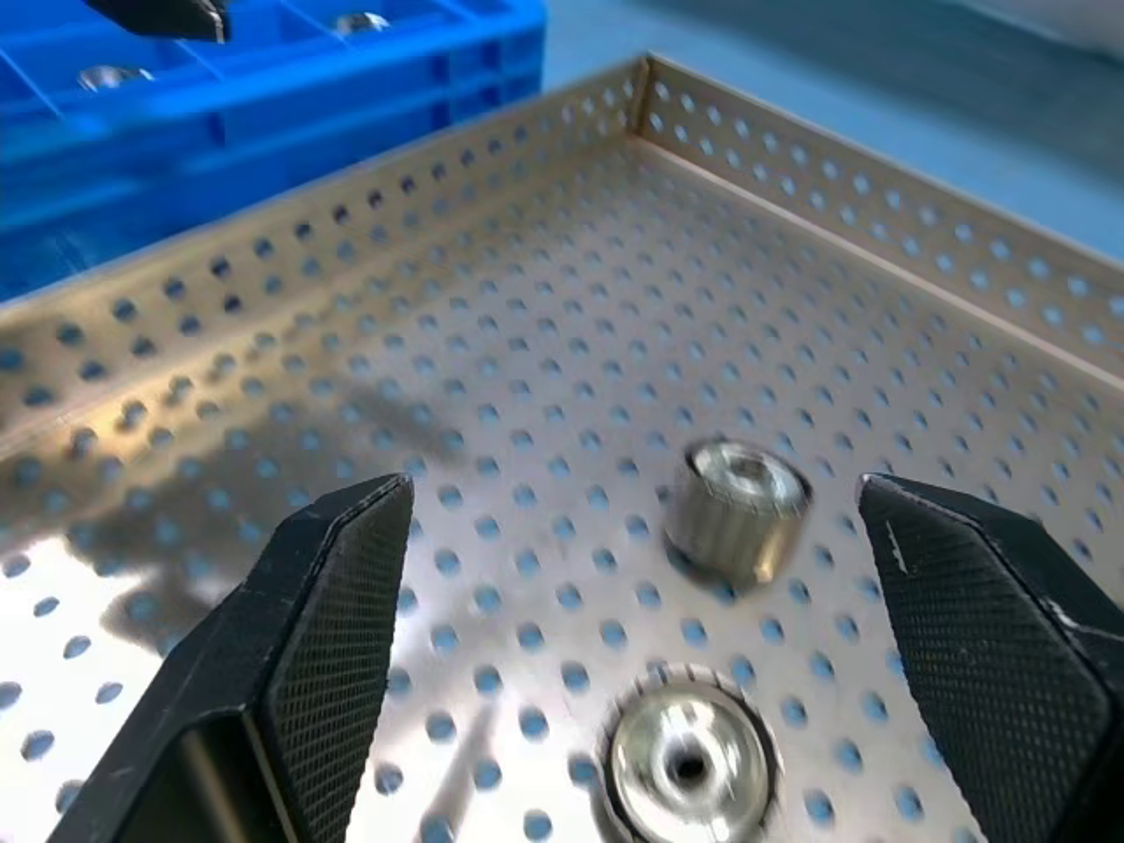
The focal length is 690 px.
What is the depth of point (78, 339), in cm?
19.2
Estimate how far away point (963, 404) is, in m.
0.24
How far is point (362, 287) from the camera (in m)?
0.25
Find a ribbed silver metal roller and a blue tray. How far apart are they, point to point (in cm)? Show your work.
Ribbed silver metal roller: at (740, 508), depth ≈ 16.8 cm
Blue tray: at (137, 162), depth ≈ 21.0 cm
Gap across the image ≈ 20.3 cm
Depth gap = 21.0 − 16.8 = 4.2 cm
Distance = √(gap across the image² + depth gap²) = √(20.3² + 4.2²) = 20.7 cm
